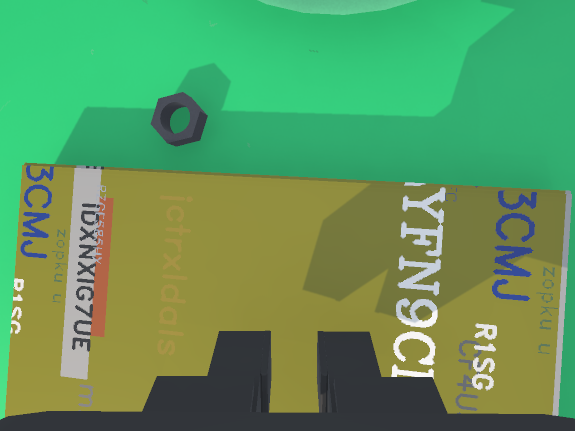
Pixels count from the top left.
the book located at <288, 271> depth: 16.6 cm
viewer distance to the nut located at <166, 114>: 18.8 cm
the point at <504, 115> to the book located at <288, 271> straight line: 8.6 cm
distance from the point at <504, 87> to the nut located at <166, 114>: 11.4 cm
nearer the camera, the point at <427, 87> or the point at <14, 191>: The point at <427, 87>
